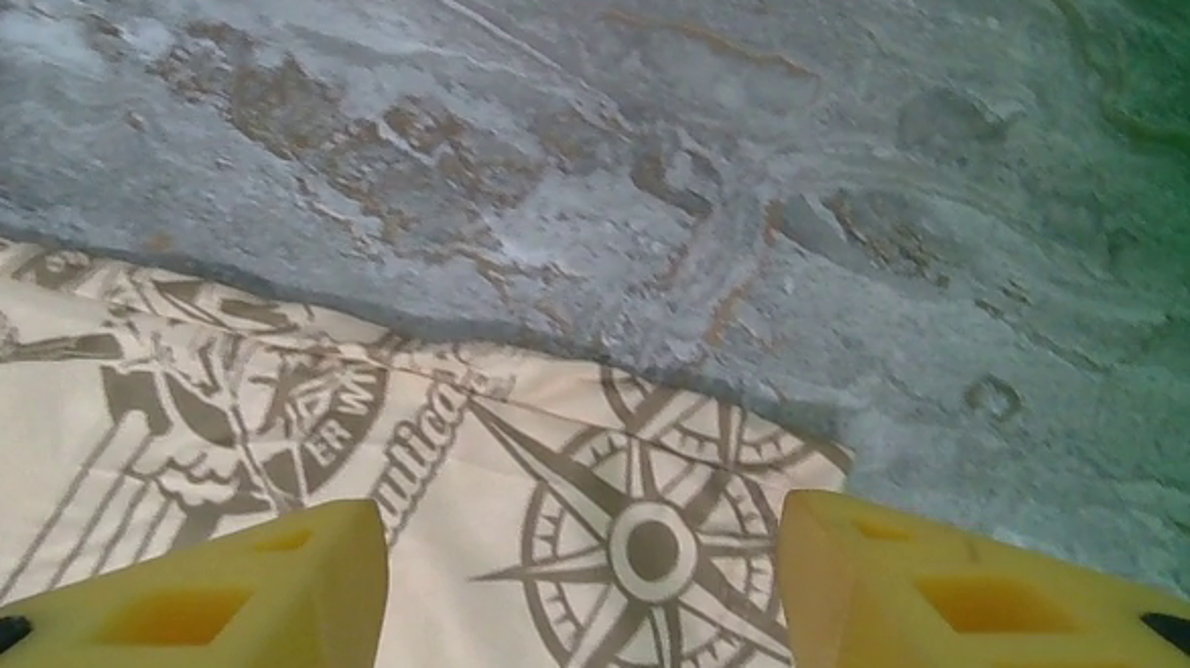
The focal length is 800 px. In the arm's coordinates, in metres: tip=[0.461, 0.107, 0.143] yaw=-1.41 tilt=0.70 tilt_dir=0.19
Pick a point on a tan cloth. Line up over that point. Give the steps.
Tan cloth: at (122, 411)
Spot straight below the gripper: (596, 486)
Error right in the image ≈ -0.128 m
Error up in the image ≈ 0.021 m
Image right, in the arm's axes = (cos(yaw), sin(yaw)) = (cos(-1.41), sin(-1.41)) = (0.160, -0.987)
Image up, in the arm's axes = (-sin(yaw), cos(yaw)) = (0.987, 0.160)
Move = error right * image right + error up * image up = -0.128 * (0.160, -0.987) + 0.021 * (0.987, 0.160) = (0.000, 0.130) m
New position = tip + move = (0.461, 0.107) + (0.000, 0.130) = (0.461, 0.237) m
Length of the move = sqrt(0.000^2 + 0.130^2) = 0.130 m
Lined up before the move (within 0.02 m)? 0.130 >= 0.02, so no
